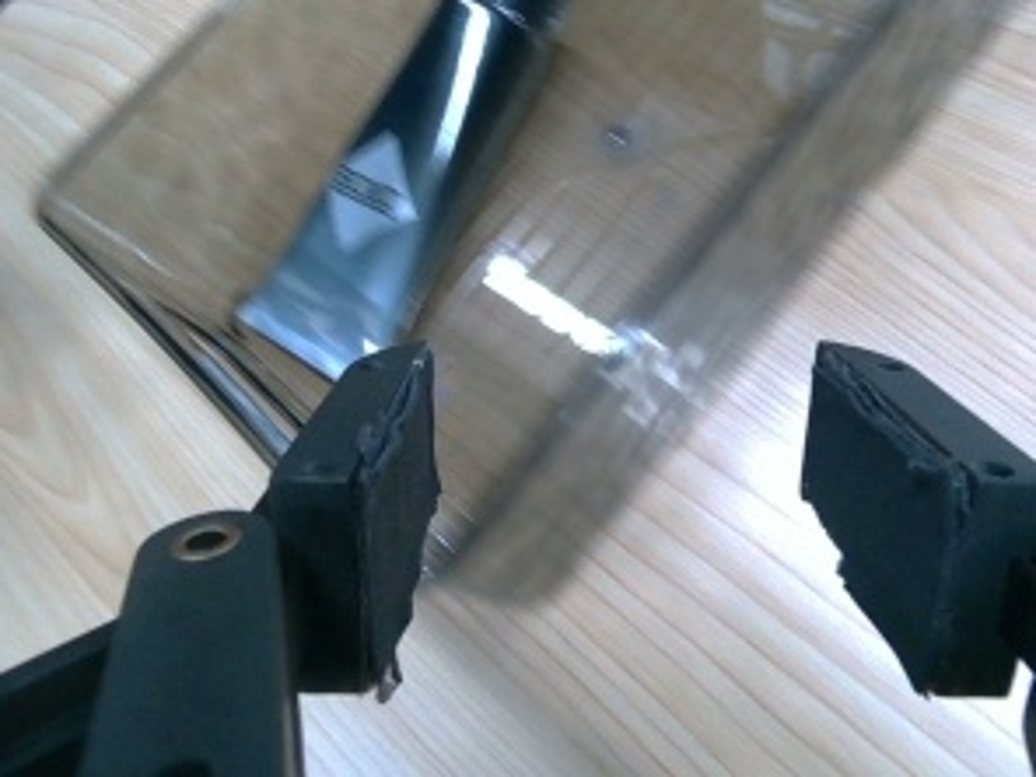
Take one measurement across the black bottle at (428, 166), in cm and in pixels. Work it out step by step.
True size ≈ 4.0 cm
Opposite edges: (368, 126), (476, 198)
Size in pixels = sqrt((476 - 368)^2 + (198 - 126)^2) = 130 px
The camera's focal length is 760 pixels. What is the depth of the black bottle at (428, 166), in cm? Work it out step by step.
Depth = focal length * true size / size in pixels = 760 * 4.0 / 130 = 23.4 cm
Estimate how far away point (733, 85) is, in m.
0.242
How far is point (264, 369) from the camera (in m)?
0.249
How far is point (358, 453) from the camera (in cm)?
7.4
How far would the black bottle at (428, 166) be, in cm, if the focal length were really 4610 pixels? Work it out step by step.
Depth = focal length * true size / size in pixels = 4610 * 4.0 / 130 = 141.8 cm
